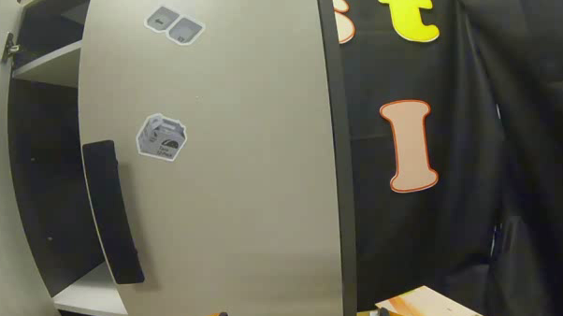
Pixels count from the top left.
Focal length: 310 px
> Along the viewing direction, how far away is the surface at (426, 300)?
approximately 24.1 in
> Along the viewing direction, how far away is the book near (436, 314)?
approximately 21.2 in
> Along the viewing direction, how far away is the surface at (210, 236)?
approximately 11.4 in
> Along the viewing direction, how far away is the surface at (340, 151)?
approximately 11.7 in
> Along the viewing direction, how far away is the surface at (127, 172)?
approximately 10.8 in
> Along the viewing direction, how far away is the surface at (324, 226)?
approximately 11.8 in
